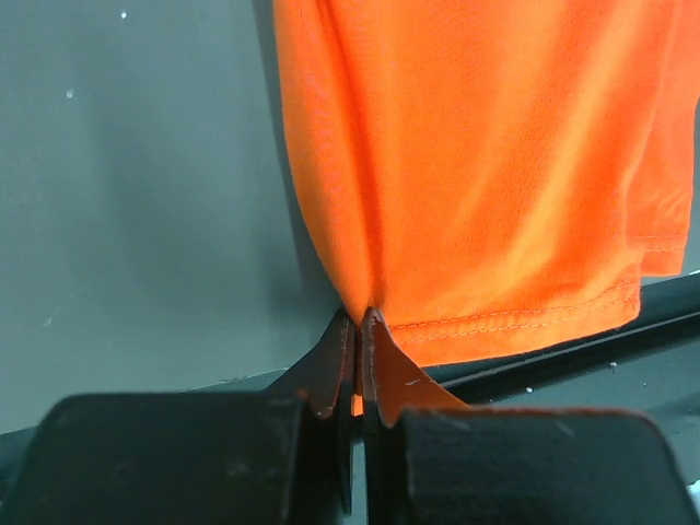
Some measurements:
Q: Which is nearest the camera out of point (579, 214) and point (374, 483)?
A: point (374, 483)
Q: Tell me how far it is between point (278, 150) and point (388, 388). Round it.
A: 8 centimeters
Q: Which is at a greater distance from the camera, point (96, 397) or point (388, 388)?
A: point (388, 388)
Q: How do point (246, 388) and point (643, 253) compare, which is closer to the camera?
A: point (246, 388)
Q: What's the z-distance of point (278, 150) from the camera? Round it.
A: 13 centimeters
